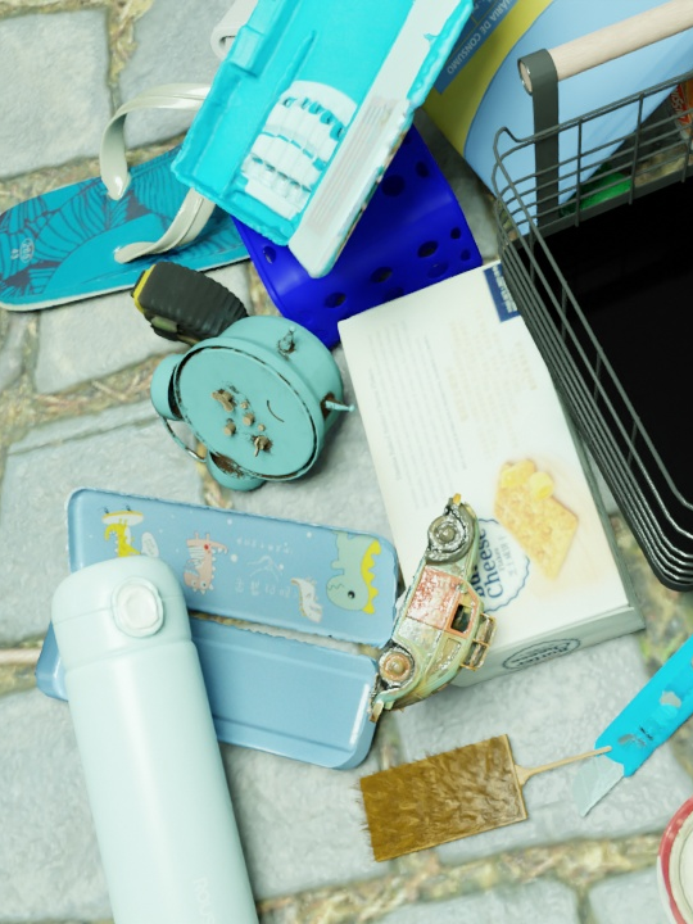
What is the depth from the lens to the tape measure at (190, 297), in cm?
69.8
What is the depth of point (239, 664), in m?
0.617
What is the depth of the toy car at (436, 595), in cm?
54.6
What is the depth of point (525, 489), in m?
0.594
